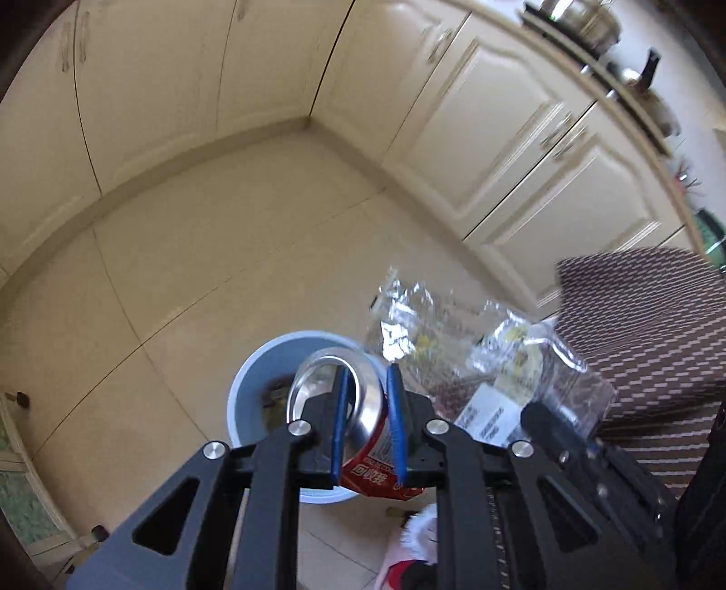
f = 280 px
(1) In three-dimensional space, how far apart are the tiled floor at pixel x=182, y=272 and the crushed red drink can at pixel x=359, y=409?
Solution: Approximately 26.8 in
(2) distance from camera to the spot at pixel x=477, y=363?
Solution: Approximately 6.0 in
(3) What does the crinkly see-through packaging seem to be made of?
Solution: It seems to be made of thin, clear plastic.
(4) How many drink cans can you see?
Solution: There is one drink can.
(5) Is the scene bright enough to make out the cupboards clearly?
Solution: Yes, the lighting is good enough to see the cupboard doors and their handles clearly.
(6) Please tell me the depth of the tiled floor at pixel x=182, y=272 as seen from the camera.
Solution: Approximately 23.4 in
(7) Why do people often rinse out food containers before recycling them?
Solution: Rinsing removes leftover food that could smell, attract insects or contaminate other recyclables.
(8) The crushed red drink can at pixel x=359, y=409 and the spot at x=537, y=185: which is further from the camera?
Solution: The spot at x=537, y=185
